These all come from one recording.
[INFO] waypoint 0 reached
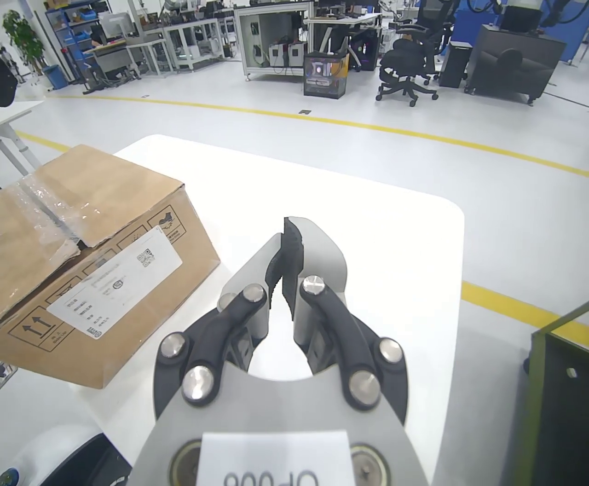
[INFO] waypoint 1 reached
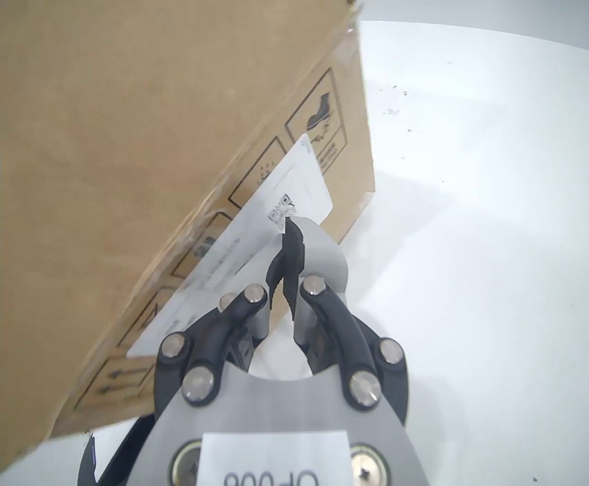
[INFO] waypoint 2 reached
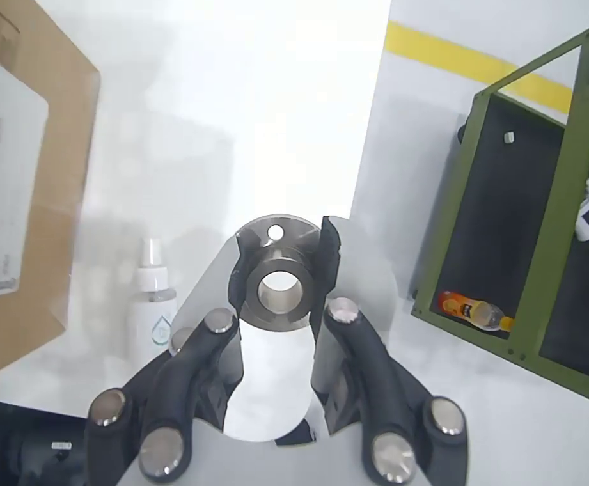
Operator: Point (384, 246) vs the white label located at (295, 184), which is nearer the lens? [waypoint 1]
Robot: the white label located at (295, 184)
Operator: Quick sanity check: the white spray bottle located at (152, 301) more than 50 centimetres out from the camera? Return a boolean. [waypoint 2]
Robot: false
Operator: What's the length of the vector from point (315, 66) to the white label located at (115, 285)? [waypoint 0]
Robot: Best guess: 307 centimetres.
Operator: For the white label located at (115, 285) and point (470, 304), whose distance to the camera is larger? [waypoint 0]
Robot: Point (470, 304).
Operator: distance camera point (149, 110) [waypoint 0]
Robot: Point (149, 110) sits about 282 centimetres away.
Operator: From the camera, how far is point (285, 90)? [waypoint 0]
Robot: Its depth is about 289 centimetres.
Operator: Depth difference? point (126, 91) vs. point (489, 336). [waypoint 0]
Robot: Around 289 centimetres deeper.
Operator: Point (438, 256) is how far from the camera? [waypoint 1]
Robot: That's 20 centimetres.
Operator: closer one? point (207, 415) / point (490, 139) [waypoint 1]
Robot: Point (207, 415) is closer to the camera.
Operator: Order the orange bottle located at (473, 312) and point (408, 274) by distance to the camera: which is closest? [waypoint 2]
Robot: It looks like the orange bottle located at (473, 312) is nearer.
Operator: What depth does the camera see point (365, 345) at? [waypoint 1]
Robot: 7 centimetres, roughly.
